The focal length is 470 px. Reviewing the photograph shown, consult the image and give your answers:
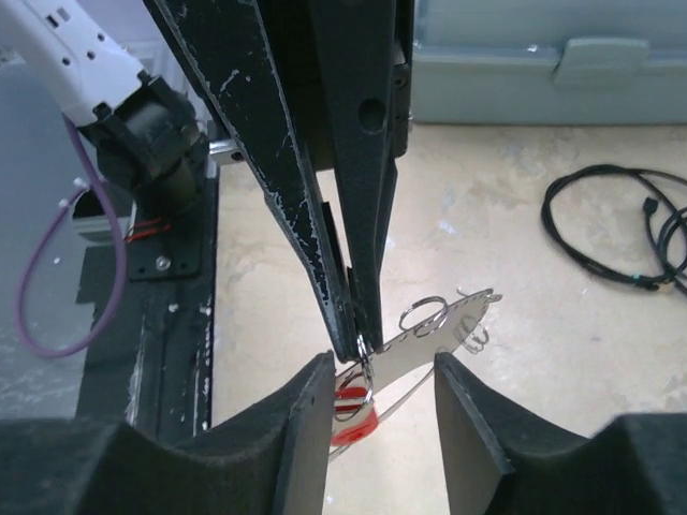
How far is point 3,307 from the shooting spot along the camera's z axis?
478 mm

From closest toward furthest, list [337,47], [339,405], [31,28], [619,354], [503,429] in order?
[503,429] → [337,47] → [339,405] → [31,28] → [619,354]

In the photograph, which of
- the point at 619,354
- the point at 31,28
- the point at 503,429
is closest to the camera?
the point at 503,429

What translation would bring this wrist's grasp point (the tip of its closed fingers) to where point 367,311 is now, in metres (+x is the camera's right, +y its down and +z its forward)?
(-0.005, -0.010, 0.006)

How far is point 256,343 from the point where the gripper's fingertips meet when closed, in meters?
0.326

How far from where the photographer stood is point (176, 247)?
1.640 feet

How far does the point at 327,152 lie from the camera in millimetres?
144

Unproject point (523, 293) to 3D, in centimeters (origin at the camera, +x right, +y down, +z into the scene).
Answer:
(18.6, 3.7, 46.6)

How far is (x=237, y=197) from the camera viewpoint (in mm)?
545

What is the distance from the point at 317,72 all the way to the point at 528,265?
0.414 m

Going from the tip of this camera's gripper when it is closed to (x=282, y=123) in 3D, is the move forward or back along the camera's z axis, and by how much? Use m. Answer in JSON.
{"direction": "back", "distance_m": 0.019}

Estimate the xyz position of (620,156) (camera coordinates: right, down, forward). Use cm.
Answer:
(35.1, -12.9, 55.7)

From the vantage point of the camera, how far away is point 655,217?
0.506 metres

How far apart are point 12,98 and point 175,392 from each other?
0.464 meters

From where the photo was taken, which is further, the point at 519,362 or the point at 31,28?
the point at 519,362

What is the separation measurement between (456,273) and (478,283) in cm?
2.5

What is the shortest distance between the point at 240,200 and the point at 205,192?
3.9 cm

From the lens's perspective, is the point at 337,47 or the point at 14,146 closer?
the point at 337,47

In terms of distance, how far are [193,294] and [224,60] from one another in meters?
0.392

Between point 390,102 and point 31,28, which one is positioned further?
point 31,28

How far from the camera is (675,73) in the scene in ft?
1.629

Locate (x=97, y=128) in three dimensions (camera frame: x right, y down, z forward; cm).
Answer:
(-20.2, -10.7, 40.5)

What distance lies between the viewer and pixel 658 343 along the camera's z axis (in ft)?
1.413

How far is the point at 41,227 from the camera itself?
525 mm

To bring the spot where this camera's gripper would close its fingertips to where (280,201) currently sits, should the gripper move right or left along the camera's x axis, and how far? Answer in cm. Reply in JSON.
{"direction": "left", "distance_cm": 3.1}

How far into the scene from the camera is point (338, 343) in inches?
6.12

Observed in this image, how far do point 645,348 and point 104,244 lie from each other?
1.836 ft
